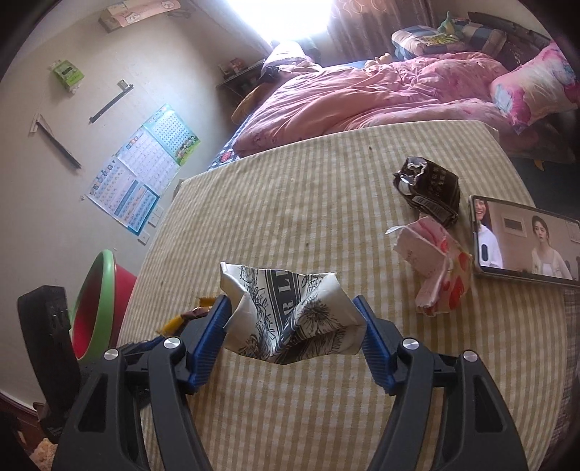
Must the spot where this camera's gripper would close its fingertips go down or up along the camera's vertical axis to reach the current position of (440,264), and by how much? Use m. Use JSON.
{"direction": "up", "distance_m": 0.025}

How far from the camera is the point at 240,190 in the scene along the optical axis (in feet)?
1.010

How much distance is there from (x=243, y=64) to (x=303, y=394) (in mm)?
3214

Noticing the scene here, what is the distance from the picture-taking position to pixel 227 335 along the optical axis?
10.0cm

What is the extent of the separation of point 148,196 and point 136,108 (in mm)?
831

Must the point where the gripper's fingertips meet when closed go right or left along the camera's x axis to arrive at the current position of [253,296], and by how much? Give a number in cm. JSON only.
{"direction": "left", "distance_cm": 2.0}

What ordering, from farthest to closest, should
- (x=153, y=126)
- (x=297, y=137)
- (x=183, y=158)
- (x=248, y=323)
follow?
(x=183, y=158) > (x=153, y=126) > (x=297, y=137) > (x=248, y=323)

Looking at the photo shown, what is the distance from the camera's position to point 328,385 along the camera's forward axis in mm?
135

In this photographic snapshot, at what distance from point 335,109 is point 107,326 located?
36.67 inches

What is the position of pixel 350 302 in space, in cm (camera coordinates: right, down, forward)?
(2.8, 2.6, 9.7)

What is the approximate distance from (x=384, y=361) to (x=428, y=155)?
0.233m

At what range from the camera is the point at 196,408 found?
0.158m

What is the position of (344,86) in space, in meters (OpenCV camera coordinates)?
(0.254, -0.742, 0.832)

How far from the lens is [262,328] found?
10.3 cm

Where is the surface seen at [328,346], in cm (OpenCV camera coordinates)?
(1.9, 5.0, 10.0)

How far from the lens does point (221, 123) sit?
225.9cm

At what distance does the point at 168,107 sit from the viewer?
161.0 cm

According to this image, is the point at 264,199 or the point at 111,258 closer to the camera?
the point at 264,199

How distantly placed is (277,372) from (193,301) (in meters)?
0.132

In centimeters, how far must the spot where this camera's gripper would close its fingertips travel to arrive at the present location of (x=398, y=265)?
9.3

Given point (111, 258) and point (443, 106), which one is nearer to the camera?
point (111, 258)

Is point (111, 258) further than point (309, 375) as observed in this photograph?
Yes

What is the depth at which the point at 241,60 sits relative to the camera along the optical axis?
82.58 inches

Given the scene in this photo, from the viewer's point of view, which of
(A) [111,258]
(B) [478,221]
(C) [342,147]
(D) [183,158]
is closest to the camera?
(B) [478,221]

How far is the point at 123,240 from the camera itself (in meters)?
1.365

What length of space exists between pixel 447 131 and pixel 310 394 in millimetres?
328

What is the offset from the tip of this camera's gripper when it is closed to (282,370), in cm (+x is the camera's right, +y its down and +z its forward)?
(-0.7, 6.2, 2.5)
